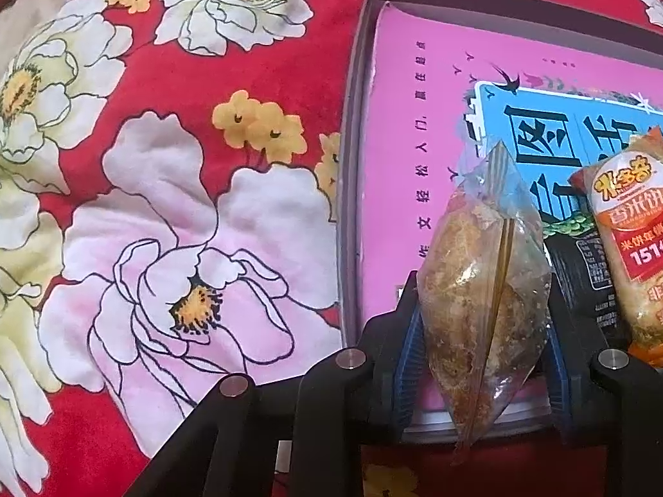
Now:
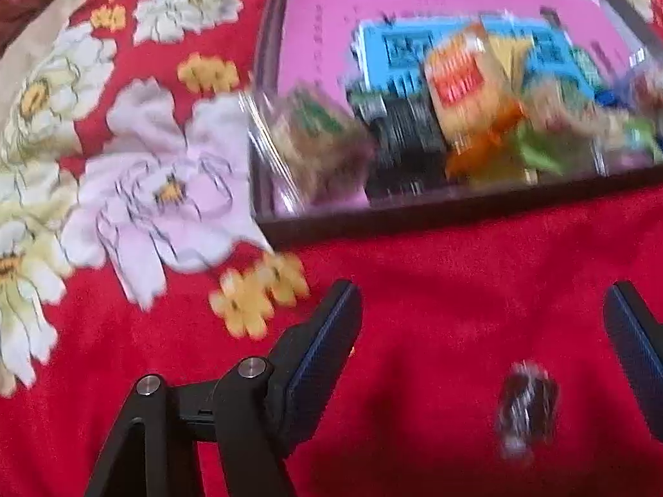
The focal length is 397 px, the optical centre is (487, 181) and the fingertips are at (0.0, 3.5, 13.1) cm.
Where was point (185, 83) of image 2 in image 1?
[222, 132]
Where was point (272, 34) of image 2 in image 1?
[359, 74]
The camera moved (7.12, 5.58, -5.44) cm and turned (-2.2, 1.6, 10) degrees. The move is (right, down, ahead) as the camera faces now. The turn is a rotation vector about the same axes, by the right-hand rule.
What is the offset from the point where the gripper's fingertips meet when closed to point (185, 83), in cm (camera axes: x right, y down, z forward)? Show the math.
Same point in image 1: (222, 132)
Lens distortion: too large to triangulate
Depth by eye: about 18.9 cm
Right of the camera: about -18.8 cm
Down from the camera: about -6.1 cm
From the fingertips = (right, down, depth) - fingertips = (-18.8, -6.1, 18.9) - (0.0, 3.5, 13.1) = (-18.8, -9.6, 5.8) cm
Between the fingers? no
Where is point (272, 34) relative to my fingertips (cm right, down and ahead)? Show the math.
Same point in image 1: (359, 74)
Lens distortion: too large to triangulate
Depth by eye: about 22.1 cm
Right of the camera: about -14.1 cm
Down from the camera: about -9.7 cm
From the fingertips = (right, down, depth) - fingertips = (-14.1, -9.7, 22.1) - (0.0, 3.5, 13.1) = (-14.1, -13.2, 9.0) cm
Between the fingers? no
